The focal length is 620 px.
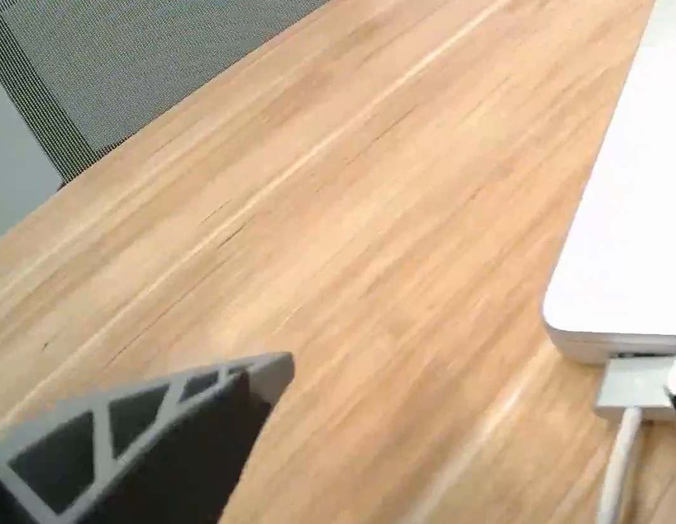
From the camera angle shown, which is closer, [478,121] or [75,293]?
[478,121]

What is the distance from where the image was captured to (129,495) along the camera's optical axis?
0.08 m

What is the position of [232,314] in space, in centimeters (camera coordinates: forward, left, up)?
(24.3, 4.0, -2.0)

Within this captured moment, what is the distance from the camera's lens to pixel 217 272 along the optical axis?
275mm

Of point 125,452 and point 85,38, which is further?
point 85,38

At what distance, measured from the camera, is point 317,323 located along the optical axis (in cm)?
21.0

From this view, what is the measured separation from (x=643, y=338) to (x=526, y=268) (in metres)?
0.06

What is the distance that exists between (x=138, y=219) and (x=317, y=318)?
209 mm

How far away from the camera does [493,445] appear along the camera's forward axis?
13.8cm

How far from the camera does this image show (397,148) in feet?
0.91

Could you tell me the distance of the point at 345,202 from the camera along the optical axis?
265mm

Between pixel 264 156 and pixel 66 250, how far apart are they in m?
0.15

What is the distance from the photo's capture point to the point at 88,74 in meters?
0.78

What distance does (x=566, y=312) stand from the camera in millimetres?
132

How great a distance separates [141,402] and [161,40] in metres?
0.79

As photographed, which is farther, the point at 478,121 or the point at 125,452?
the point at 478,121

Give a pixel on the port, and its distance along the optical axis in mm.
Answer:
[628, 356], 121 mm

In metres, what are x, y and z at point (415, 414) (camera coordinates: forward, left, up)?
(0.157, -0.018, -0.038)
